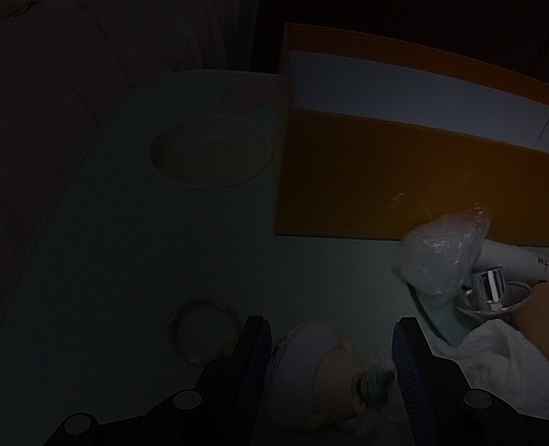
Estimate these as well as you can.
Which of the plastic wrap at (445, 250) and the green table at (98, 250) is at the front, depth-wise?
The plastic wrap.
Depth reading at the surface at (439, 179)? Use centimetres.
Approx. 15.3 centimeters.
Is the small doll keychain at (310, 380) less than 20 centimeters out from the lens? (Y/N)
Y.
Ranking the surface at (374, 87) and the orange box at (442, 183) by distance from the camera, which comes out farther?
The surface at (374, 87).
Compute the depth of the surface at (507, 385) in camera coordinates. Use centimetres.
Approx. 10.5 centimeters.
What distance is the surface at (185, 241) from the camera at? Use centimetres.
Approx. 17.6 centimeters.
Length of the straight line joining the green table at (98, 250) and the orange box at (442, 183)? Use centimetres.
Approx. 16.2 centimeters.
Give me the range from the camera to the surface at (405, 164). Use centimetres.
Approx. 14.8 centimeters.
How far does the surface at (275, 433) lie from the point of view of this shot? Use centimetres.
Approx. 11.7 centimeters.
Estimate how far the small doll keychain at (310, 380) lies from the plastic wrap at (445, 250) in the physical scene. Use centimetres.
Approx. 8.2 centimeters.
